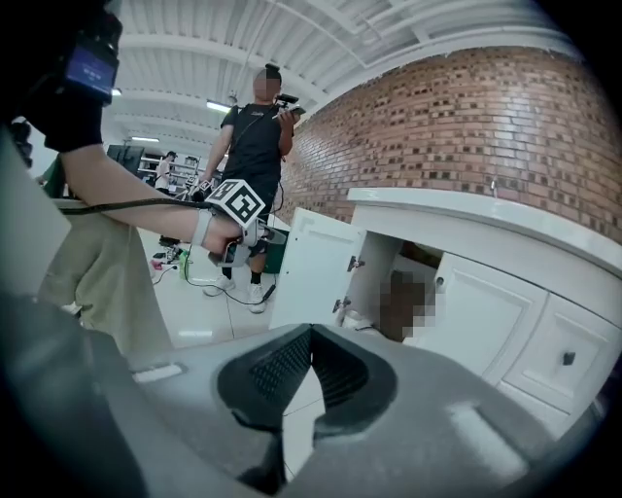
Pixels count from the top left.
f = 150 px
Assess if the open door is at a larger distance from the camera than the point at (323, 151). If something is missing from the image, reply 'N/A'. Answer: No.
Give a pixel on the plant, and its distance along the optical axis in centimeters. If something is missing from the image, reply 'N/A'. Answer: N/A
